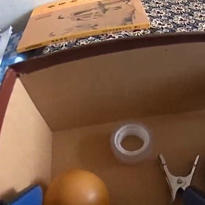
Depth-wise, of the gourd at <78, 203> and the yellow book at <87, 17>, the nearer is the gourd.
The depth at the cardboard box at <166, 85> is 20.1 cm.
From the lens, the metal clip at <178, 185> is about 18.0 cm away.
The distance from the camera to the spot at <1, 67> is 39.5 cm.
Measured point to point, the metal clip at <178, 185> and the cardboard box at <166, 85> are 9.4 cm apart.
The range from the camera to the spot at <26, 5> is 48.8 cm.
The spot at <111, 179> is at a depth of 20.1 cm.
Measured point to point, the yellow book at <87, 17> and the spot at <79, 177> are 33.3 cm apart.
